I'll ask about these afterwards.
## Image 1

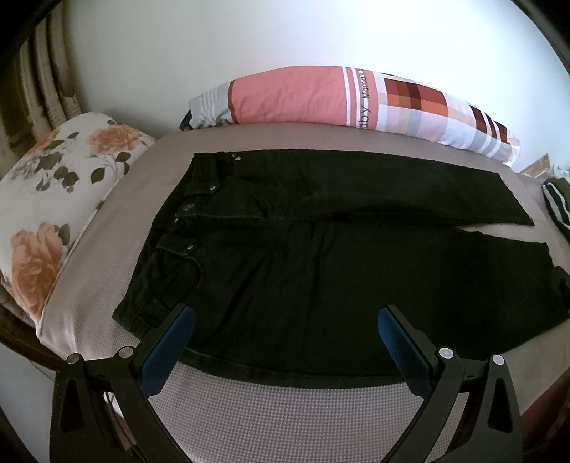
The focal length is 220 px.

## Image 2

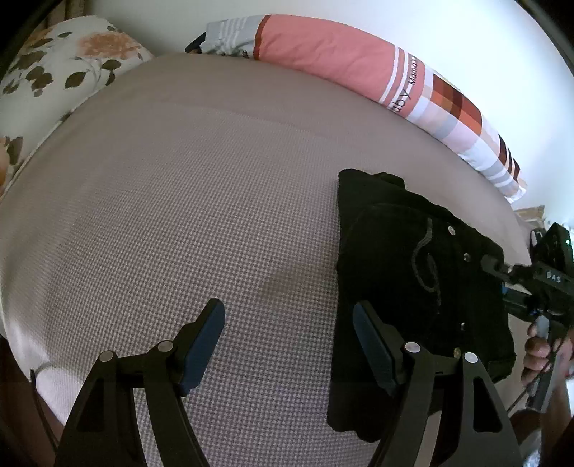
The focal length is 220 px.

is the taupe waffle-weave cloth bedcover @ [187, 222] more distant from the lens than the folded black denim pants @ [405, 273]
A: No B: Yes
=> B
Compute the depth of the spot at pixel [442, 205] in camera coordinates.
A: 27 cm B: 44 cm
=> A
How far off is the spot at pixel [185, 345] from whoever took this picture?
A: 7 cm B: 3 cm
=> A
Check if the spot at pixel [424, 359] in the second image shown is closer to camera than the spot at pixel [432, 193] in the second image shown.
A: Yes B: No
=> A
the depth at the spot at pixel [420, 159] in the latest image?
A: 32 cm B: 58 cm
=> A
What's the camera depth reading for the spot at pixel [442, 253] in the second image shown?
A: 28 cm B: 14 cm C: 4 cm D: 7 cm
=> B
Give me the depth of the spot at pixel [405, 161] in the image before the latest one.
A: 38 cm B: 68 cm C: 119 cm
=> A
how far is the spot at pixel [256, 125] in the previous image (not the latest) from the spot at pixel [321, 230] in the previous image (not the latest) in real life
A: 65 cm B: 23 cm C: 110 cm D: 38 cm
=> D
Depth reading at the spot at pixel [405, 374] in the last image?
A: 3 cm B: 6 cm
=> B
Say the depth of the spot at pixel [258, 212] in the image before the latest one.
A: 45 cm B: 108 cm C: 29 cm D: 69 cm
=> C
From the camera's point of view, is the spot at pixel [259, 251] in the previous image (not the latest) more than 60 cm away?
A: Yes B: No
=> B
